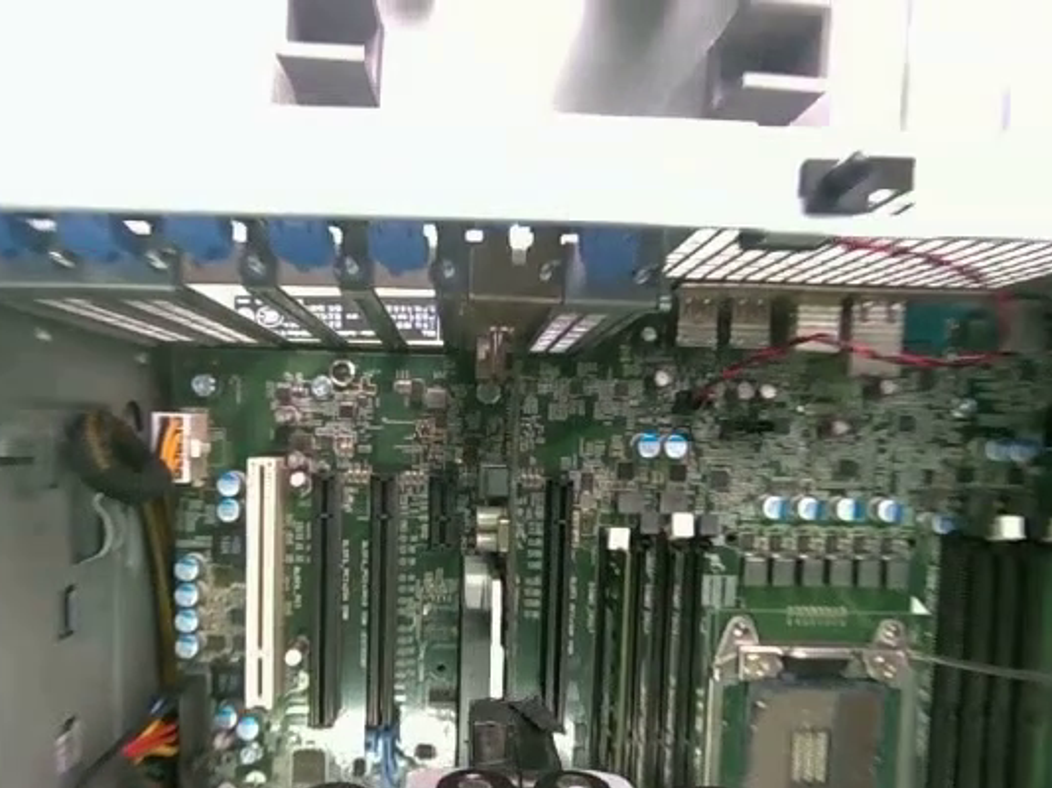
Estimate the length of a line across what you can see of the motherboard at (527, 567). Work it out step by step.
True size: about 27.9 cm
Endpoints: (178, 554), (954, 585)
Size in pixels = sqrt((954 - 178)^2 + (585 - 554)^2) = 777 px
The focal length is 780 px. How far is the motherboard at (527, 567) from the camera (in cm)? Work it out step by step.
Distance from the camera = focal length * true size / size in pixels = 780 * 27.9 / 777 = 28.0 cm
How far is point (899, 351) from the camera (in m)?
0.245
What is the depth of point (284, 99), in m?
0.277
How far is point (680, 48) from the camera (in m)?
0.285
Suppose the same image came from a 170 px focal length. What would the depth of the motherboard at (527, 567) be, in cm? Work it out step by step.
Distance from the camera = focal length * true size / size in pixels = 170 * 27.9 / 777 = 6.1 cm
